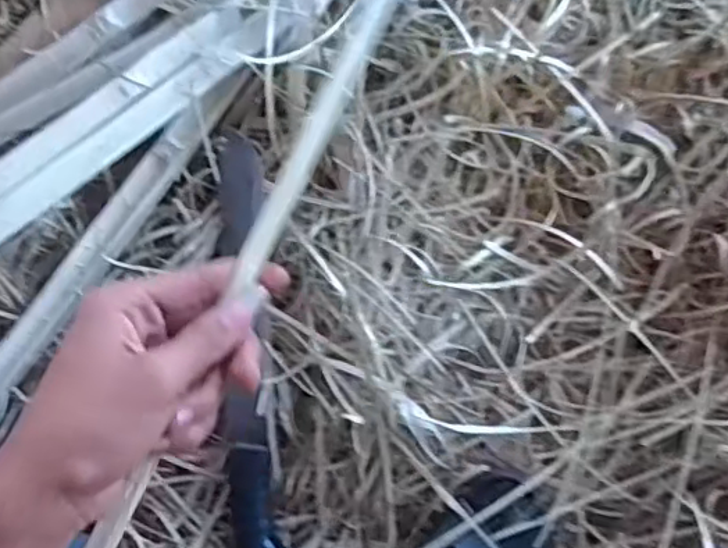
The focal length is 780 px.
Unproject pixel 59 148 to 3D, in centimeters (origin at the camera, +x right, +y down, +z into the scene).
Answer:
(-24.8, -10.2, 60.2)

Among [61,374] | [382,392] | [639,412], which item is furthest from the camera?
[639,412]

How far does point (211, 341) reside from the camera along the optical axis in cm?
34.0

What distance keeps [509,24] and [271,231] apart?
1.115 ft

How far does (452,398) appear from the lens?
63.0cm

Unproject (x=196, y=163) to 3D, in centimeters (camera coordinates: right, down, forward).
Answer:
(-14.6, -9.5, 65.8)

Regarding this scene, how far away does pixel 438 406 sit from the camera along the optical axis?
0.638 meters

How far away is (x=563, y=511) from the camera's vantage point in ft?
2.110

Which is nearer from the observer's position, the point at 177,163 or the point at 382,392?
the point at 382,392

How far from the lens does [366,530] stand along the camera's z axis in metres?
0.635

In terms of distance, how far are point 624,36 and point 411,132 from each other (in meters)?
0.176

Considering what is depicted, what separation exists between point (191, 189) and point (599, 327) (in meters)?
0.351

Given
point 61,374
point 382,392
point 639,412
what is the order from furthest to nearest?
point 639,412, point 382,392, point 61,374

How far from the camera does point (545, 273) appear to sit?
0.653 metres

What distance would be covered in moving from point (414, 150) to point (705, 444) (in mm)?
316

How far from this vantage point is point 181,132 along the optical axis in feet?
2.138

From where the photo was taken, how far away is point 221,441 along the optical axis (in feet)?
2.066

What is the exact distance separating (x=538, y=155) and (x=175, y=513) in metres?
0.406

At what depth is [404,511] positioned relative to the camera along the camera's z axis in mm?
651

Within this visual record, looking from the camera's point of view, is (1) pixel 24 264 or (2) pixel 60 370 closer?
(2) pixel 60 370

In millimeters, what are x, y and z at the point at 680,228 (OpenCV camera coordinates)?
(240, -36, 644)

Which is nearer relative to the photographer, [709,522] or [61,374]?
[61,374]

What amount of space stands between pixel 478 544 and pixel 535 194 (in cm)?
28.3
